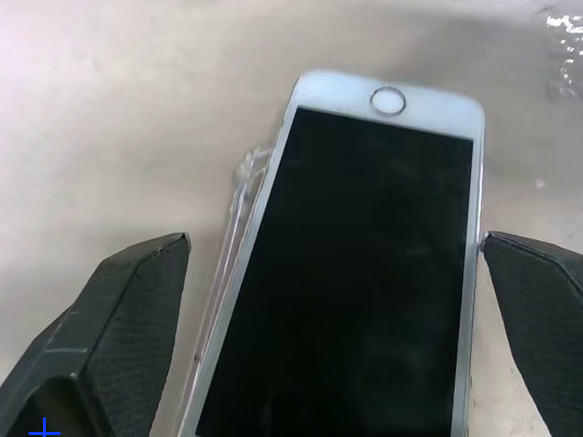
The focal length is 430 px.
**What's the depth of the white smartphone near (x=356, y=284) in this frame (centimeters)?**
9.9

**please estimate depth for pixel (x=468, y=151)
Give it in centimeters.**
12.1

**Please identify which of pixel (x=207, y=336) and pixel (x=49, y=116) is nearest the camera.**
pixel (x=207, y=336)

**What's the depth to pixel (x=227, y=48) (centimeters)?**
16.0

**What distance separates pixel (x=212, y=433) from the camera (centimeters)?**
8.4

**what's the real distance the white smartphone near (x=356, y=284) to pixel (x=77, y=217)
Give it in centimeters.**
8.3

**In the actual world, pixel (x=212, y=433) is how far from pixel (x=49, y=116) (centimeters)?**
11.7

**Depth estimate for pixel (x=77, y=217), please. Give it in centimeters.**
12.6

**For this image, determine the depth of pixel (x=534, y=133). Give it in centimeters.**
14.1

